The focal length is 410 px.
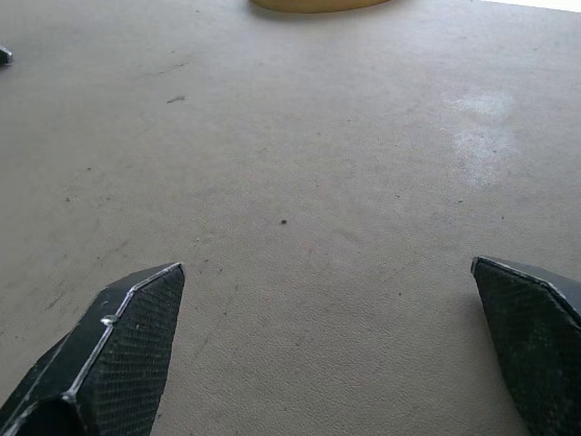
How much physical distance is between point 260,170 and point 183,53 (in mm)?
127

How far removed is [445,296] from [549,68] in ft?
0.43

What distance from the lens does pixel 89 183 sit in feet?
0.52

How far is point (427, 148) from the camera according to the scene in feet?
0.49

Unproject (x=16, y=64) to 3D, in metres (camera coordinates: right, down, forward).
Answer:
(-0.176, -0.099, 0.260)

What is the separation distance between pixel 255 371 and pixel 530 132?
0.413ft

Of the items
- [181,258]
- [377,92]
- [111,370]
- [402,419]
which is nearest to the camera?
[111,370]

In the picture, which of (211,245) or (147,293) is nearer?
(147,293)

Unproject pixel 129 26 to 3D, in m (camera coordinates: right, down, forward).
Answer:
(-0.114, -0.135, 0.289)

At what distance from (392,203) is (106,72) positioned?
0.618ft

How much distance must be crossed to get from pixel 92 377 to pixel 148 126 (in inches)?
5.71

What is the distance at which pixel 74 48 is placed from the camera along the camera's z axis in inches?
10.53

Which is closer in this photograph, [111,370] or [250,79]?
[111,370]

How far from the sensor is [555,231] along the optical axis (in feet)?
0.38

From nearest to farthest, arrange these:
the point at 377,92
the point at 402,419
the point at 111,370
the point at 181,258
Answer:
1. the point at 111,370
2. the point at 402,419
3. the point at 181,258
4. the point at 377,92

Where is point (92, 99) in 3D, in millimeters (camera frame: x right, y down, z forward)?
(-103, -61, 211)

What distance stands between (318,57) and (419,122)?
79 millimetres

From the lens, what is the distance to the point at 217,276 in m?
0.12

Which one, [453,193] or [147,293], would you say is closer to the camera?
[147,293]

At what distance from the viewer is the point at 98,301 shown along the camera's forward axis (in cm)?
7.2

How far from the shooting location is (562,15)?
8.33 inches

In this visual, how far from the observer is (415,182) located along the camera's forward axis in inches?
5.39

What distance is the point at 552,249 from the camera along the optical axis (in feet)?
0.36
